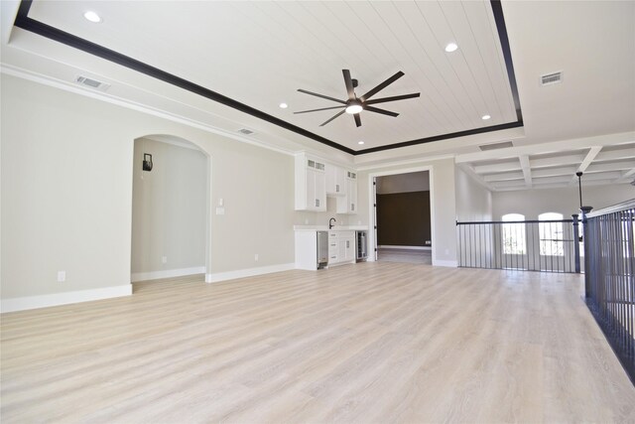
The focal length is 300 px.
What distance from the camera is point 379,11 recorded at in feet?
9.36

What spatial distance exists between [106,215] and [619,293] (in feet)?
18.4

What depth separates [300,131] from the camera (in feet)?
20.4

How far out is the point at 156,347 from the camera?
7.66ft

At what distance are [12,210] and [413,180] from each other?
11296 mm

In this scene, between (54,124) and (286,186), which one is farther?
(286,186)

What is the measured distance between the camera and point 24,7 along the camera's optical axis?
2.73m

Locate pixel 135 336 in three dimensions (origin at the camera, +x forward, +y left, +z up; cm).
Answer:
(258, 158, -108)

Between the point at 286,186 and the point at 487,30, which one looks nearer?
the point at 487,30

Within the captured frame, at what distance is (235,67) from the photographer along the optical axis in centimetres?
383

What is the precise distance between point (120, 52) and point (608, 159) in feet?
31.6

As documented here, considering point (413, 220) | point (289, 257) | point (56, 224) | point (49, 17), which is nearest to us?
point (49, 17)

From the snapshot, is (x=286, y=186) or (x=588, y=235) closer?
(x=588, y=235)

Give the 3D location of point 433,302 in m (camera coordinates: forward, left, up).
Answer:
(3.71, -1.45, -1.13)

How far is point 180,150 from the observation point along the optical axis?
20.1ft

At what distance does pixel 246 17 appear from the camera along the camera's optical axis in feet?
9.63

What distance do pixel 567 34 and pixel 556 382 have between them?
306 cm

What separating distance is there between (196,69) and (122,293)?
3.22 meters

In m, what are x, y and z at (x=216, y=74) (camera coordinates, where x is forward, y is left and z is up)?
(4.01, 1.36, 1.85)

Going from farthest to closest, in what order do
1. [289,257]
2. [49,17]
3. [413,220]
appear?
[413,220]
[289,257]
[49,17]

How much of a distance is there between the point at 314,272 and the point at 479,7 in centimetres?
505

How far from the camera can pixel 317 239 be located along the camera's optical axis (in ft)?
21.8

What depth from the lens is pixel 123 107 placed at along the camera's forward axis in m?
4.27
